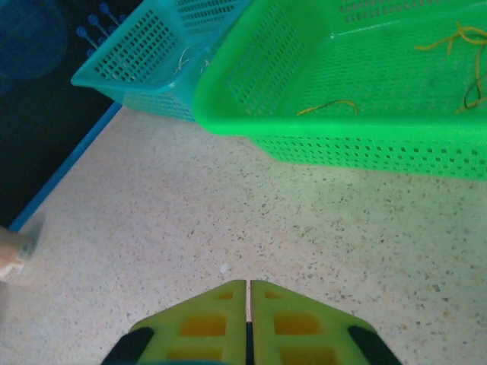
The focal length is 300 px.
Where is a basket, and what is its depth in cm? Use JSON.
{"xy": [288, 58], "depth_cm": 34.9}
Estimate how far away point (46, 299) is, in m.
0.39
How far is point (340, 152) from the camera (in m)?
0.22
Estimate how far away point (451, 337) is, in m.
0.17
